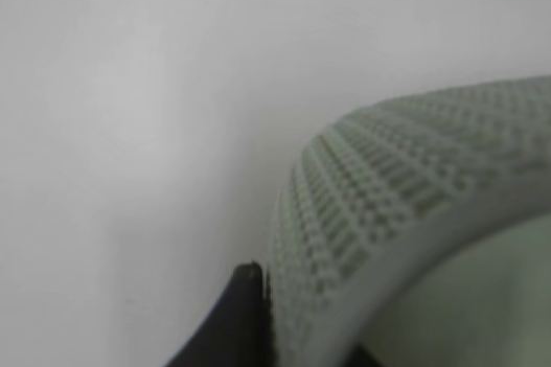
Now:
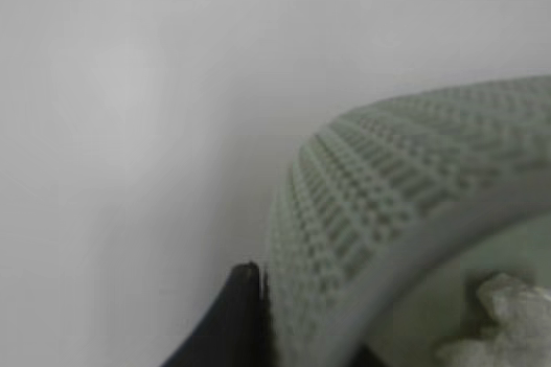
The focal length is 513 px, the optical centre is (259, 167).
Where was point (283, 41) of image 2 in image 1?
[235, 33]
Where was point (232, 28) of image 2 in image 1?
[181, 24]
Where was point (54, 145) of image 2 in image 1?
[13, 157]
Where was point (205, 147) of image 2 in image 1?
[166, 147]
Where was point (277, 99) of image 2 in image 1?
[234, 92]
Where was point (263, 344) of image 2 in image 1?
on the gripper
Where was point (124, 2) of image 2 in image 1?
[69, 8]
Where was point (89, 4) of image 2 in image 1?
[34, 13]
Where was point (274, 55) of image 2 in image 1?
[227, 48]
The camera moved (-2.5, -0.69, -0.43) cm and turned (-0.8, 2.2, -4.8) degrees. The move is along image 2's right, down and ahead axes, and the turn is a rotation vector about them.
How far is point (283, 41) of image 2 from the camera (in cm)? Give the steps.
Same point in image 1: (235, 33)
Lens distortion: small
Without the rotation = (235, 33) rotated by (0.8, -2.2, 4.8) degrees = (227, 23)
Disparity in x = 227 - 283 = -56 px
Pixels from centre = 227 - 259 = -32 px
Depth = (focal length * move right - pixels from centre * move ahead) / disparity = (513 * (-2.5) - (-32) * (-0.43)) / (-56) = (-1282.5 - 13.76) / (-56) = -1296.26 / (-56) = 23.1 cm
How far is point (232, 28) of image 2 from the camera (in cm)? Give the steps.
Same point in image 1: (181, 24)
Lens distortion: small
Without the rotation = (181, 24) rotated by (0.8, -2.2, 4.8) degrees = (173, 8)
Disparity in x = 173 - 232 = -59 px
Pixels from centre = 173 - 259 = -86 px
Depth = (focal length * move right - pixels from centre * move ahead) / disparity = (513 * (-2.5) - (-86) * (-0.43)) / (-59) = (-1282.5 - 36.98) / (-59) = -1319.48 / (-59) = 22.4 cm
